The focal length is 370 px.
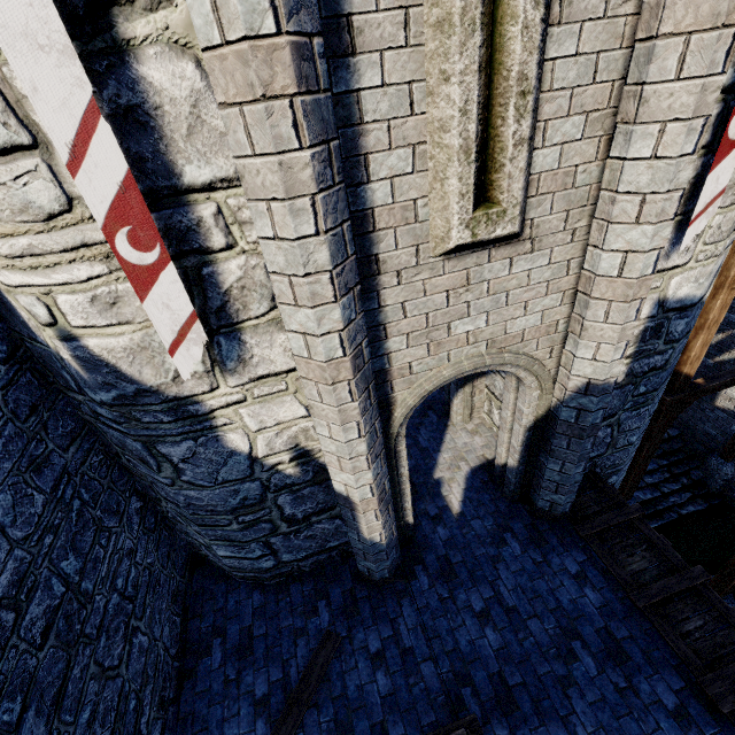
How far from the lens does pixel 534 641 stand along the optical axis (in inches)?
184

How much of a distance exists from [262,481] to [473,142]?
13.1ft

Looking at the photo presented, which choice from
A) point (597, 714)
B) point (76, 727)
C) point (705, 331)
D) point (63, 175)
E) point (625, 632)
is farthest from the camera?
point (705, 331)

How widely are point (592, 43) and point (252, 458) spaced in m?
4.71

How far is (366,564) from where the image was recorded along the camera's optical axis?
5.11 metres

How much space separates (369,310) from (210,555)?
4.72 m

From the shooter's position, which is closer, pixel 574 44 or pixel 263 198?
pixel 263 198

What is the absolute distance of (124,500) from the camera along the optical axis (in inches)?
187

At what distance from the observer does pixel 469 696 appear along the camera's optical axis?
4332mm

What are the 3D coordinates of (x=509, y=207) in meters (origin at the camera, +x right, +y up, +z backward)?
(1.19, 1.34, -3.08)

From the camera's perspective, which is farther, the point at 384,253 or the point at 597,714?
the point at 597,714

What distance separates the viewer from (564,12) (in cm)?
254

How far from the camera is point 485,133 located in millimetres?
2777

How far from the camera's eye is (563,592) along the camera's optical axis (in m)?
5.06

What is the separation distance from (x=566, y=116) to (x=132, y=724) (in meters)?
7.07

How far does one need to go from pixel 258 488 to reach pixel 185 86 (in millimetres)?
3844

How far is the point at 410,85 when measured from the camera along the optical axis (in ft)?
8.32

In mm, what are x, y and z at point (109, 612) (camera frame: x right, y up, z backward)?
(-2769, -2634, -3947)

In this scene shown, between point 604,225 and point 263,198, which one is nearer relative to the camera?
point 263,198

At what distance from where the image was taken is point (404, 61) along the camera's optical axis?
2.45 m

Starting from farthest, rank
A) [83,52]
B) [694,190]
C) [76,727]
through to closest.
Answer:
[694,190] > [76,727] > [83,52]

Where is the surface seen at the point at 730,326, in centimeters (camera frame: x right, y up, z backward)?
(996, 112, -1007)

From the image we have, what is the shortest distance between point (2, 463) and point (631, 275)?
5.82 metres
